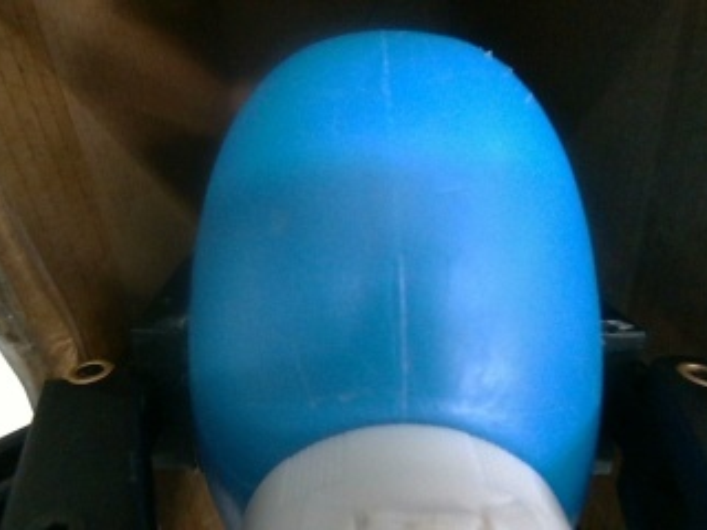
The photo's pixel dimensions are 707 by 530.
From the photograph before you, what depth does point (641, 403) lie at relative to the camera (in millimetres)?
75

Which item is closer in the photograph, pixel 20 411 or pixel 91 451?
pixel 91 451

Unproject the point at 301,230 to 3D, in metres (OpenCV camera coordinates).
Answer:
(-0.007, -0.005, 0.064)

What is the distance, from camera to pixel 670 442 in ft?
0.219

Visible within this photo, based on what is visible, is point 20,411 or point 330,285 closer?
point 330,285

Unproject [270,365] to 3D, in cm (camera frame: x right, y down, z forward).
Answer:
(-1.1, 1.3, 6.2)

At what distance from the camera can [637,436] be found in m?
0.075

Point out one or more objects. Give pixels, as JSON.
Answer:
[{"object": "blue bottle", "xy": [396, 274]}]

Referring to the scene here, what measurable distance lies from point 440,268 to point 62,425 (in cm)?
5.3

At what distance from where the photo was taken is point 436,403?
59 millimetres

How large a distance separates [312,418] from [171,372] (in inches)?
1.13

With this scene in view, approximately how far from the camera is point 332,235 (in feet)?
0.208

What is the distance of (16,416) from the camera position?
277mm

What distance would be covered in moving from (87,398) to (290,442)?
0.098ft

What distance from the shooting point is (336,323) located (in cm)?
6.1

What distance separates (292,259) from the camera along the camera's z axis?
0.064 meters

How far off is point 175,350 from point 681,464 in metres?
0.071
